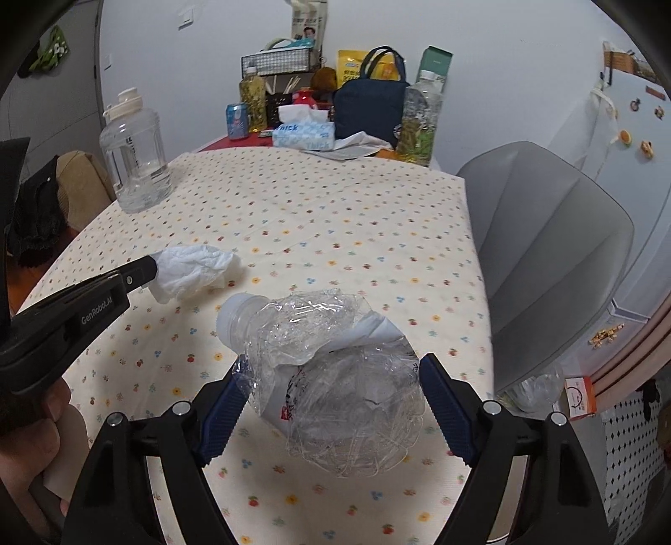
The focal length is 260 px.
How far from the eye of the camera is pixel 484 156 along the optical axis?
0.503 metres

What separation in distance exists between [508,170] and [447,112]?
45.2 cm

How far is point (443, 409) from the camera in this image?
0.079 meters

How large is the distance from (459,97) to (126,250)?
3.516 feet

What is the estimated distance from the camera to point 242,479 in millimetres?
131

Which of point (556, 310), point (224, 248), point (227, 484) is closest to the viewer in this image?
point (227, 484)

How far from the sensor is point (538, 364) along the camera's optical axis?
14.06 inches

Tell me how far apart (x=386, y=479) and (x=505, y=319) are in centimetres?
53.0

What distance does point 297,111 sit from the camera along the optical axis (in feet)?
1.626

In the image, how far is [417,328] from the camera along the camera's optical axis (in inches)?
8.93

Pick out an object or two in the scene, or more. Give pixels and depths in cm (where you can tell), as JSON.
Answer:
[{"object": "crushed clear plastic bottle", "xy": [335, 386]}, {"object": "grey chair", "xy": [545, 247], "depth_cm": 41.5}]

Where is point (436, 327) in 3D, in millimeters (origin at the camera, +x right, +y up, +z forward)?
(95, -38, 228)

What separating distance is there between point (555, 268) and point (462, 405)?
1.705ft

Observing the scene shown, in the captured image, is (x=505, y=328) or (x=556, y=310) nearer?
(x=556, y=310)

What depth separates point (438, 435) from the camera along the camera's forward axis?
15.9 centimetres

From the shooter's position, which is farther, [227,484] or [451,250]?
[451,250]

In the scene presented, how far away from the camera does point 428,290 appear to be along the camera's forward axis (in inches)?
10.20

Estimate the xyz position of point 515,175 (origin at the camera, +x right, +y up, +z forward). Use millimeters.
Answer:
(431, 269, 463)
